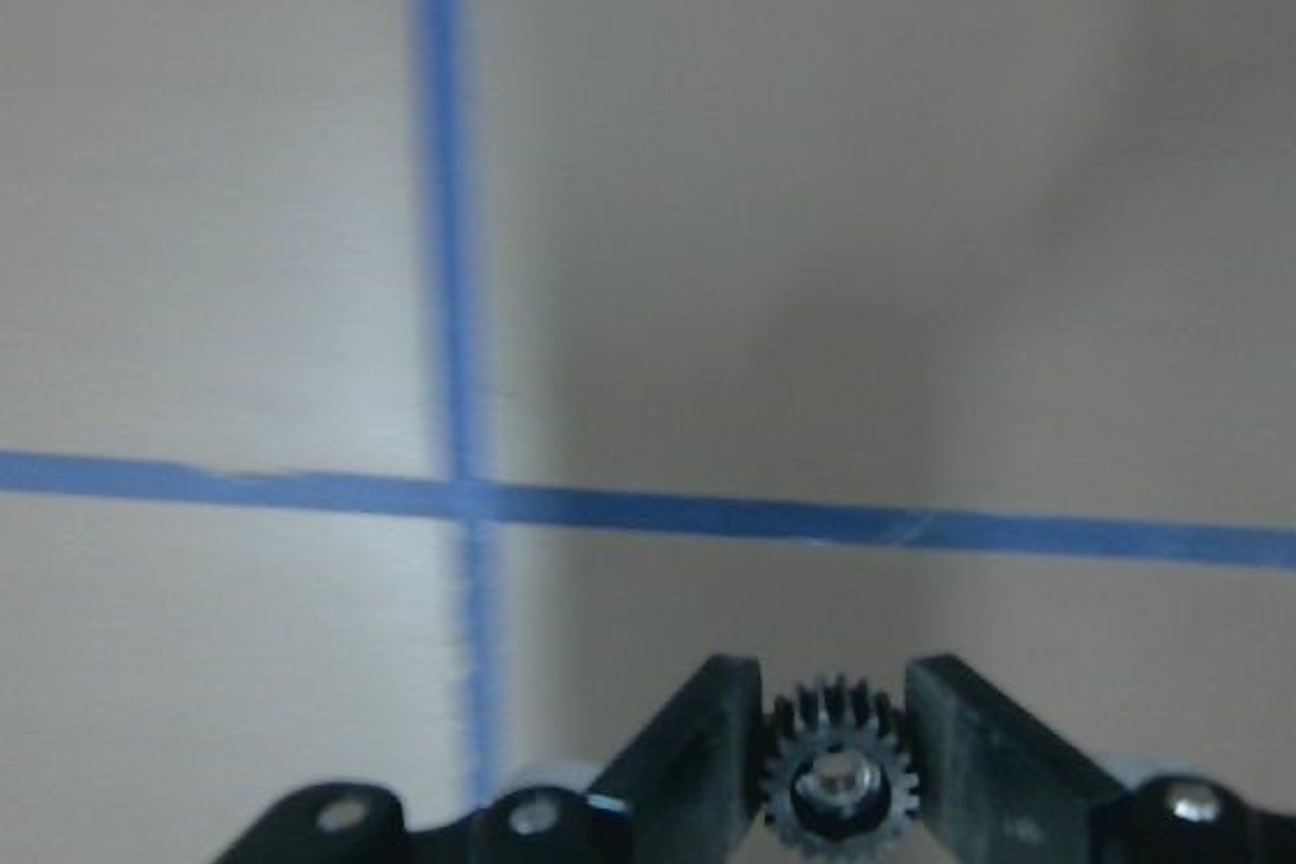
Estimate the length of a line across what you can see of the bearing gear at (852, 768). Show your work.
Physical size ≈ 1.6 cm
Opposite edges: (765, 768), (911, 768)
Apparent size = 911 − 765 = 146 px
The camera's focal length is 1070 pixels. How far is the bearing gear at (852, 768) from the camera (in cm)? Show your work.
Distance = focal length × physical size ÷ apparent size = 1070 × 1.6 ÷ 146 = 11.7 cm
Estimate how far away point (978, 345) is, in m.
0.24
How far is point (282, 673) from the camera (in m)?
0.27
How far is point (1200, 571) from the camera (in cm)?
25.6
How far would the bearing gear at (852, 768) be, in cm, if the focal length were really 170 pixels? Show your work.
Distance = focal length × physical size ÷ apparent size = 170 × 1.6 ÷ 146 = 1.9 cm
